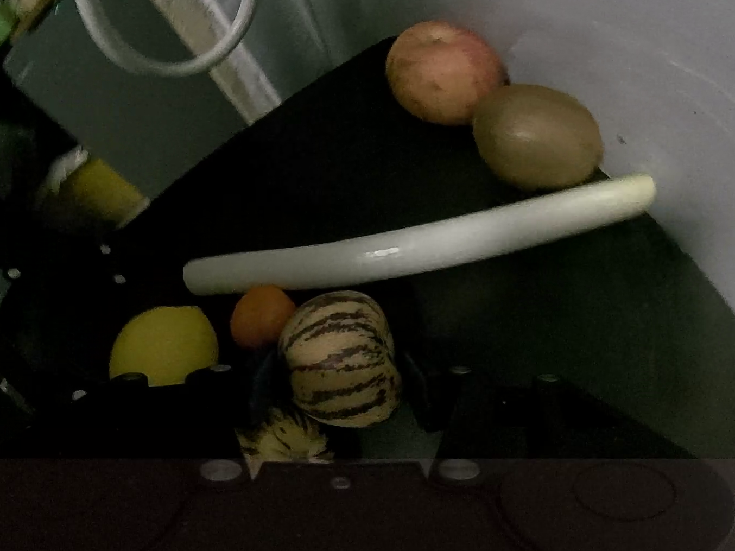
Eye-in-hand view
**How far is the striped melon near (337,342) away from the white tube near (539,220)? Tell me briefly.**
Close to 11.9 centimeters.

**Exceeds 2 centimeters in width: the striped melon near (337,342)?**
Yes.

**In this image, which is closer: the white tube near (539,220) or the striped melon near (337,342)? Tell me briefly.**
The striped melon, it seems.

